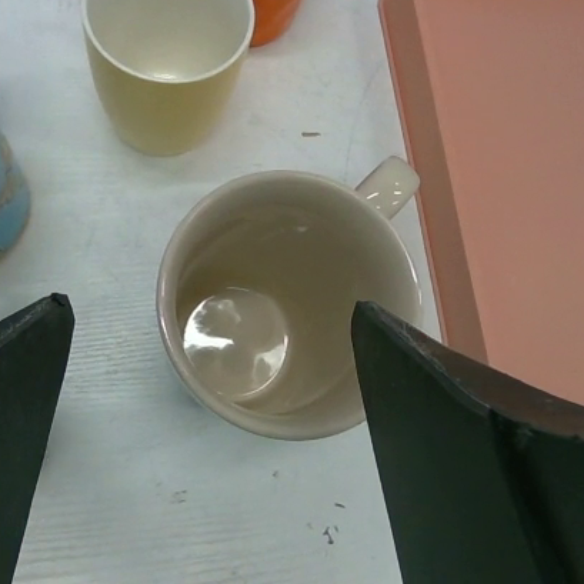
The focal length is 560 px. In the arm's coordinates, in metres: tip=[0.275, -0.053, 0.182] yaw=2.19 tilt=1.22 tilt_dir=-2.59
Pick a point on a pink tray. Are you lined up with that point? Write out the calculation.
Pink tray: pixel (539, 73)
Where the gripper would land, going straight down: (170, 378)
Gap right in the image ≈ 0.249 m
Gap up in the image ≈ 0.213 m
Image right, in the arm's axes = (cos(yaw), sin(yaw)) = (cos(2.19), sin(2.19)) = (-0.580, 0.814)
Image up, in the arm's axes = (-sin(yaw), cos(yaw)) = (-0.814, -0.580)
Move = gap right × image right + gap up × image up = 0.249 × (-0.580, 0.814) + 0.213 × (-0.814, -0.580) = (-0.318, 0.079) m
Target = tip + move = (0.275, -0.053) + (-0.318, 0.079) = (-0.043, 0.026) m
Length of the move = √((-0.318)² + 0.079²) = 0.328 m
Lined up (within 0.02 m)? 0.328 ≥ 0.02, so no
